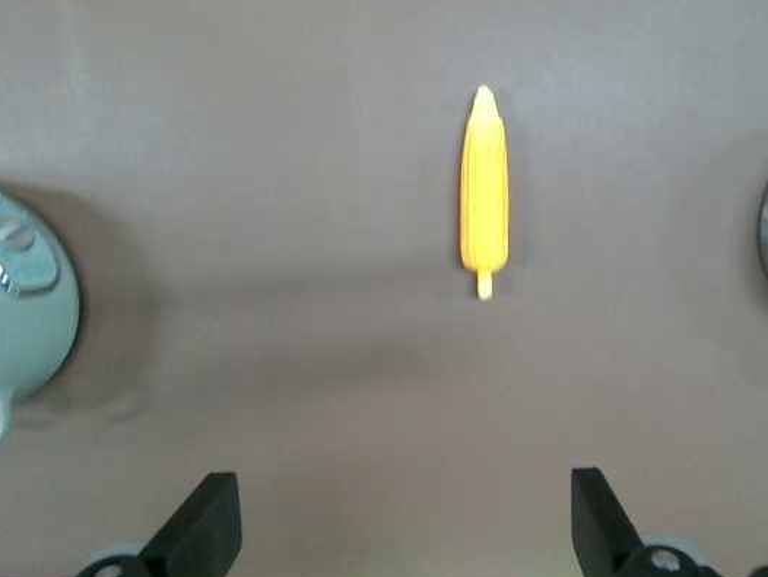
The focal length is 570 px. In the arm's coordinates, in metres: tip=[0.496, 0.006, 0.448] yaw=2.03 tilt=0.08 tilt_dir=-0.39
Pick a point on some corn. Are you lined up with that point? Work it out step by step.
Corn: pixel (484, 195)
Going straight down, the gripper lands at: (455, 256)
Error right in the image ≈ 0.030 m
Error up in the image ≈ 0.068 m
Image right, in the arm's axes = (cos(yaw), sin(yaw)) = (cos(2.03), sin(2.03)) = (-0.443, 0.896)
Image up, in the arm's axes = (-sin(yaw), cos(yaw)) = (-0.896, -0.443)
Move = error right · image right + error up · image up = 0.030 · (-0.443, 0.896) + 0.068 · (-0.896, -0.443) = (-0.074, -0.003) m
Goal = tip + move = (0.496, 0.006) + (-0.074, -0.003) = (0.422, 0.003) m
Length of the move = √((-0.074)² + (-0.003)²) = 0.074 m
Lined up (within 0.02 m)? 0.074 ≥ 0.02, so no
